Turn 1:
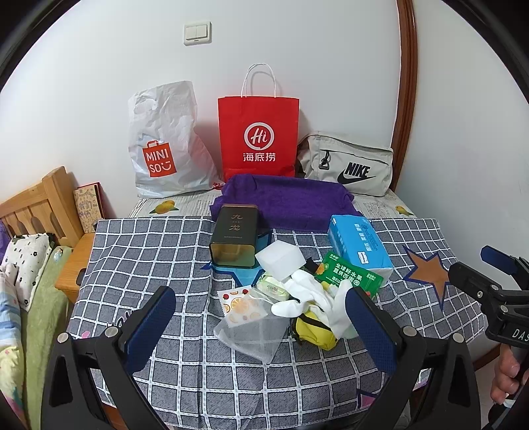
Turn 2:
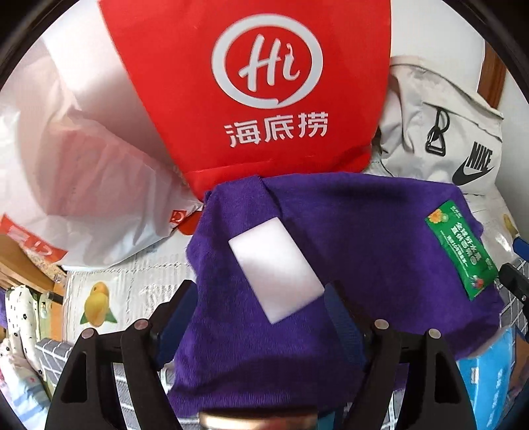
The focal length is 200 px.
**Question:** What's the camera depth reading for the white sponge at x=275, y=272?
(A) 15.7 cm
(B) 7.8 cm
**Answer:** A

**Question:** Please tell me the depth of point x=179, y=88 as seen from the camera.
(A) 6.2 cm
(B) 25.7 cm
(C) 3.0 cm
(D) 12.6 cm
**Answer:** D

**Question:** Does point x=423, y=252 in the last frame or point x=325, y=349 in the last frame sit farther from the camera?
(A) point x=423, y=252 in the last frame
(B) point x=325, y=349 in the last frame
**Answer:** A

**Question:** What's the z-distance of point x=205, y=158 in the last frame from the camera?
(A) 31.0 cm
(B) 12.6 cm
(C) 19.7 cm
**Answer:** C

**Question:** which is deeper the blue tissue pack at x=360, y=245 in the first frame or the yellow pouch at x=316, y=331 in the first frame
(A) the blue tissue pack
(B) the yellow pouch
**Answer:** A

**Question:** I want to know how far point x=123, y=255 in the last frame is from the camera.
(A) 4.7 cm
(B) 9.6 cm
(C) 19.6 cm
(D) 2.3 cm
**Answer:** C

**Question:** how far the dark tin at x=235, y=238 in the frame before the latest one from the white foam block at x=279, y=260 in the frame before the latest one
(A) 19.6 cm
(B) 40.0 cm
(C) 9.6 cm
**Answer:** C

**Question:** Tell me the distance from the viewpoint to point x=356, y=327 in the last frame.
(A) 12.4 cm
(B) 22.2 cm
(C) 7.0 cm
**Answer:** C

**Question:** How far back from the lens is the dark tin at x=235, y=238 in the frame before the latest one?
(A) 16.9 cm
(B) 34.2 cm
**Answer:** B

